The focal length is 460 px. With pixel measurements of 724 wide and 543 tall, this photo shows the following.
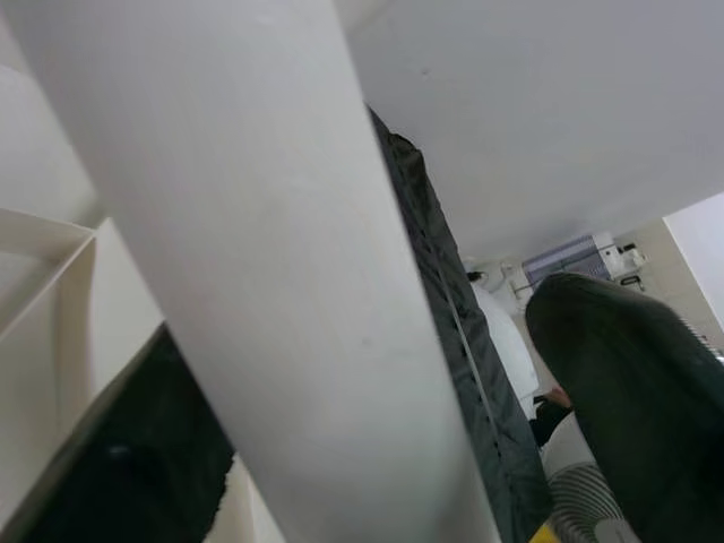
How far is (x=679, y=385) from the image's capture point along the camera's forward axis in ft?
0.198

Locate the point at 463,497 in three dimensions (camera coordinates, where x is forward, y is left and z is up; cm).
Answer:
(6.7, -1.4, -3.3)

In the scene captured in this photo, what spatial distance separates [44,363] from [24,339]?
0.50 inches

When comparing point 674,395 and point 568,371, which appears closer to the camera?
point 674,395

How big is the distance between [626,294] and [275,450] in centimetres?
6.1

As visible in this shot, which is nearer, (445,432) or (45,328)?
(445,432)

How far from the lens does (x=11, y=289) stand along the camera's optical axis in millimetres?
195

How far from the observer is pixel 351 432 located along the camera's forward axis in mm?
61

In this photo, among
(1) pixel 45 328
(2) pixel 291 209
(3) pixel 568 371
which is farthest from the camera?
(1) pixel 45 328

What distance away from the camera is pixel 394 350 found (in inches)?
2.32

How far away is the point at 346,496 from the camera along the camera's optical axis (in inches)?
2.54

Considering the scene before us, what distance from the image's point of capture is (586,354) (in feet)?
0.258

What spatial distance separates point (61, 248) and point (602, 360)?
0.787 ft

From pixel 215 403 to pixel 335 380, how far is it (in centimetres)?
1.8

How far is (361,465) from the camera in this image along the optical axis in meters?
0.063

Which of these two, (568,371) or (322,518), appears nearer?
(322,518)

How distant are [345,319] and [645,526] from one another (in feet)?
0.184

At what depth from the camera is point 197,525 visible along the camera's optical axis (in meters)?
0.061

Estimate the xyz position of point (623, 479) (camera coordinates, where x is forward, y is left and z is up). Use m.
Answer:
(0.073, -0.041, -0.034)

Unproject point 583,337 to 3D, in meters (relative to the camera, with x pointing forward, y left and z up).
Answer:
(0.079, -0.038, -0.012)

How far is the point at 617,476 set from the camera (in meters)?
0.075

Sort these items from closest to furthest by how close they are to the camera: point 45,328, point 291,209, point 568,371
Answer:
point 291,209 → point 568,371 → point 45,328
